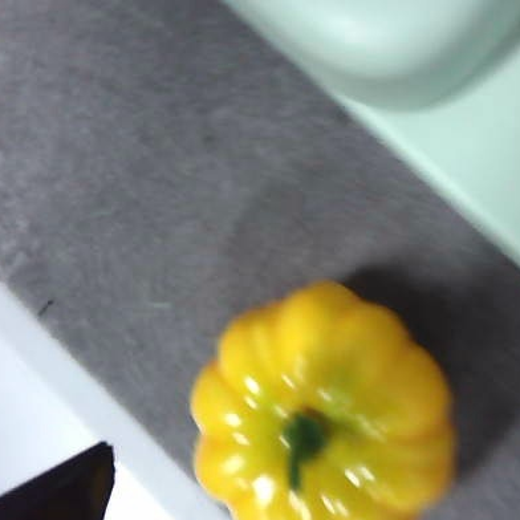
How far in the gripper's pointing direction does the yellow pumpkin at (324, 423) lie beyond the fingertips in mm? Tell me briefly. About 43 mm, forward only.
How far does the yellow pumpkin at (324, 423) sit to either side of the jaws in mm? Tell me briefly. Roughly 4 mm to the left.
